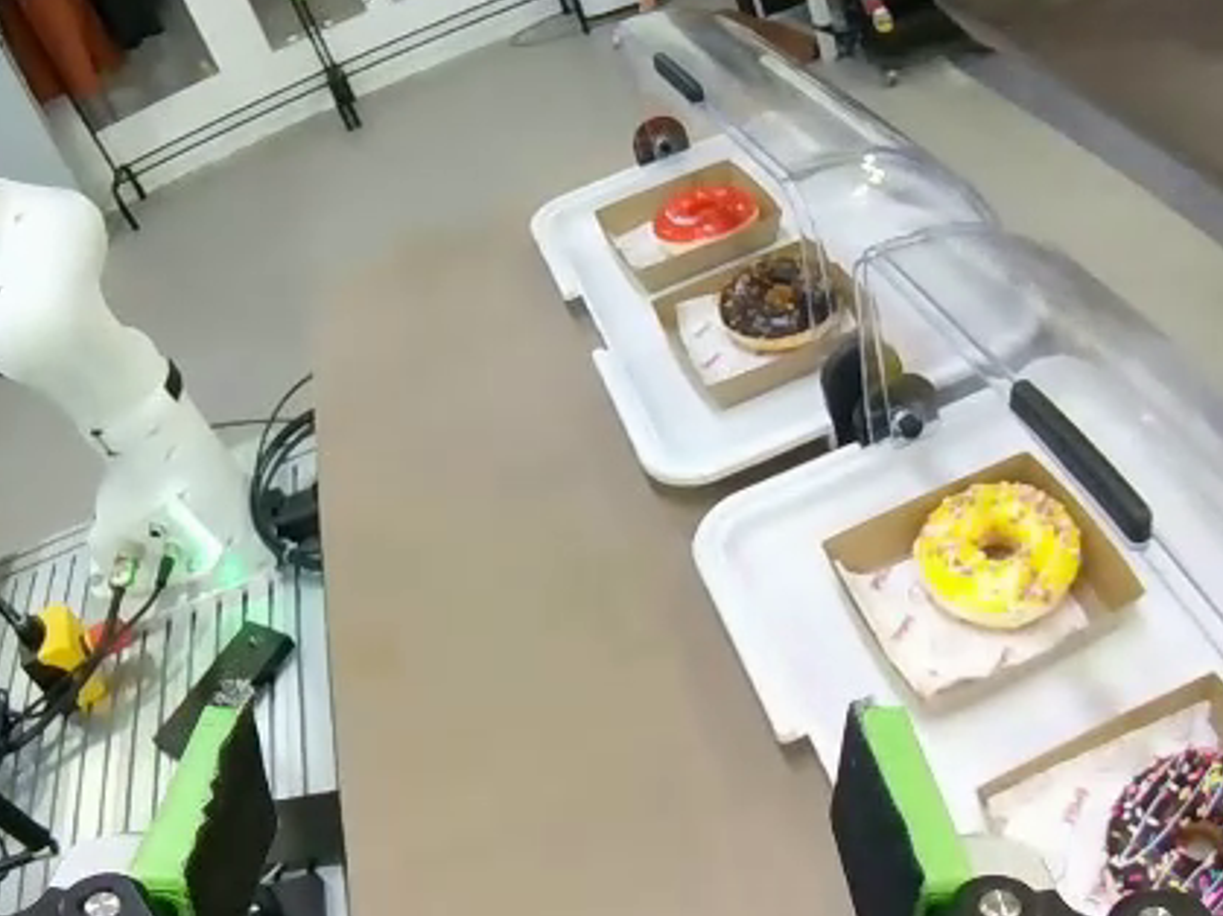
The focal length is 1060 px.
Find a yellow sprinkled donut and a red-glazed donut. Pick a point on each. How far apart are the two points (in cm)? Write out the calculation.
Yellow sprinkled donut: pixel (1002, 546), depth ≈ 55.9 cm
Red-glazed donut: pixel (699, 214), depth ≈ 90.7 cm
Offset in the image plane ≈ 28.0 cm
Depth offset = 90.7 − 55.9 = 34.8 cm
Straight-line distance = √(offset in the image plane² + depth offset²) = √(28.0² + 34.8²) = 44.7 cm
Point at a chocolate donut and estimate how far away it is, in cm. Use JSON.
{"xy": [1204, 824], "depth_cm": 38.0}
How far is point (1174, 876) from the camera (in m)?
0.362
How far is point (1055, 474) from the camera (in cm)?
56.7
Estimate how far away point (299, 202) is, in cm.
360.1
